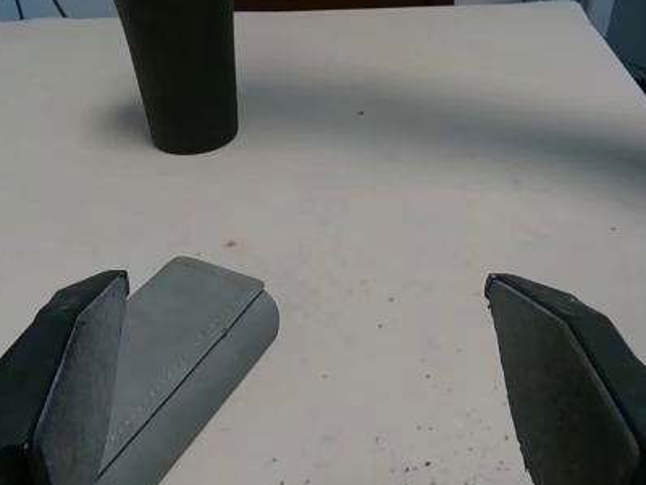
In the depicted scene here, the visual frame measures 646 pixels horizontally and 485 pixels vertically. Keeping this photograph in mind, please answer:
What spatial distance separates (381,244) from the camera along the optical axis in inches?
12.61

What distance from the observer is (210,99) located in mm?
387

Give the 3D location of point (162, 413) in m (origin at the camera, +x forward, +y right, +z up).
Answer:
(0.210, -0.054, -0.057)

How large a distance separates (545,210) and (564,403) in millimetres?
258

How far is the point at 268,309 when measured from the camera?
25.5 cm

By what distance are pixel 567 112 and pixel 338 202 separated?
7.04 inches

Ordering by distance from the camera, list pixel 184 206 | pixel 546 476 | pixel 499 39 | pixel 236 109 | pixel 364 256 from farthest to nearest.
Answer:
1. pixel 499 39
2. pixel 236 109
3. pixel 184 206
4. pixel 364 256
5. pixel 546 476

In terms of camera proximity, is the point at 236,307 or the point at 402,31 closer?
the point at 236,307

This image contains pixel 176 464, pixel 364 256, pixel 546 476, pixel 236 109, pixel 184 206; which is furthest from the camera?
pixel 236 109

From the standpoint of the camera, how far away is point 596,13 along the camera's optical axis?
1.340 metres

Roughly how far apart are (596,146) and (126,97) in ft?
1.102

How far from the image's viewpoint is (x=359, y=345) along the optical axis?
26.4 cm

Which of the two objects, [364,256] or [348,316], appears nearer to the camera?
[348,316]

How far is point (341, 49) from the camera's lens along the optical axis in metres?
0.551

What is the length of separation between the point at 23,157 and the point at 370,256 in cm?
25.8

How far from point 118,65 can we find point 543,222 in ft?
1.296

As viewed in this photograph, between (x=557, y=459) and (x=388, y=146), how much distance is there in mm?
320

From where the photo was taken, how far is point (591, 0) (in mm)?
1330

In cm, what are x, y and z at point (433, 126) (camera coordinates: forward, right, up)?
(42.1, 7.0, 7.5)

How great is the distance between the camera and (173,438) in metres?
0.216

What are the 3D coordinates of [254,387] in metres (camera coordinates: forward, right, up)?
(0.248, -0.027, -0.056)

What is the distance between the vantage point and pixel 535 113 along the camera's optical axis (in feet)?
1.407

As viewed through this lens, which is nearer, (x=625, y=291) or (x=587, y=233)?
(x=625, y=291)
